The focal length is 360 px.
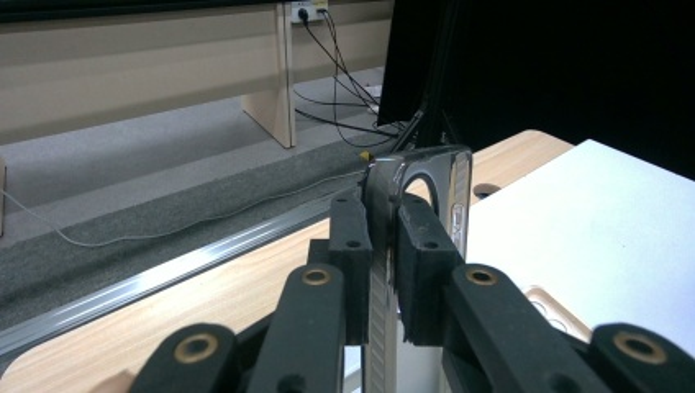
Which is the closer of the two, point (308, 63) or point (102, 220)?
point (102, 220)

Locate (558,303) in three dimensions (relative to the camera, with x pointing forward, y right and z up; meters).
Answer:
(0.324, 0.193, -0.098)

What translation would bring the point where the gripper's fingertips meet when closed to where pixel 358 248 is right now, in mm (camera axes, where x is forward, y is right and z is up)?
(-35, -7, -4)

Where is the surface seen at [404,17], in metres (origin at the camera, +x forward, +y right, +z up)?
(1.327, 0.213, 0.674)

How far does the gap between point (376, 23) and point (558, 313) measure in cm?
164.2

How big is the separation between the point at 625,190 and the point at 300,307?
0.571 metres

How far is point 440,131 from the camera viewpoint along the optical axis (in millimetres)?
1552

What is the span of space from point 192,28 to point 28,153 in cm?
113.8

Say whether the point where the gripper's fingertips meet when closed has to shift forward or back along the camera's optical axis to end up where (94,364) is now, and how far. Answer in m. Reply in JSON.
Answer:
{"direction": "forward", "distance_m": 0.182}

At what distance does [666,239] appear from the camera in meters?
0.409

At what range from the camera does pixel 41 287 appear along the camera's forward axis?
3.699 feet

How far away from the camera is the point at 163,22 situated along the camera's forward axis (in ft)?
3.993

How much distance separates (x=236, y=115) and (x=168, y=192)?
2.454 feet

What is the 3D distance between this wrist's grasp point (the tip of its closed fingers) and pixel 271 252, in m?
0.305

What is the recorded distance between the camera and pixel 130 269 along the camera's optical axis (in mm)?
1198

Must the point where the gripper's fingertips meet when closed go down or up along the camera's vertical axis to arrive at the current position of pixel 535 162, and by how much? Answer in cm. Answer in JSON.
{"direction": "up", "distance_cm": 6.2}

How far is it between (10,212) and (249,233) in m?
0.960

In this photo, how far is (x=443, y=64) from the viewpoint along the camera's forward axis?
1373mm

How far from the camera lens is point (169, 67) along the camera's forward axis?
4.282 ft

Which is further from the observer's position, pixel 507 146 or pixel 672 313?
pixel 507 146

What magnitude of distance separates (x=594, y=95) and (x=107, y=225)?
1711mm

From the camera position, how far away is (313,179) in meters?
1.623

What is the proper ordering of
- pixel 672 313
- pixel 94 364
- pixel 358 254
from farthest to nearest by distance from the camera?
pixel 672 313 > pixel 94 364 > pixel 358 254

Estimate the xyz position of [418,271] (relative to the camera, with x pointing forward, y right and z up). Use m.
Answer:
(0.076, 0.015, -0.016)

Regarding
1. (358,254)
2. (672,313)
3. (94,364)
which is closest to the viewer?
(358,254)

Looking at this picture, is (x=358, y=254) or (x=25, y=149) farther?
(x=25, y=149)

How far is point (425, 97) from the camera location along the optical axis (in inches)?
59.00
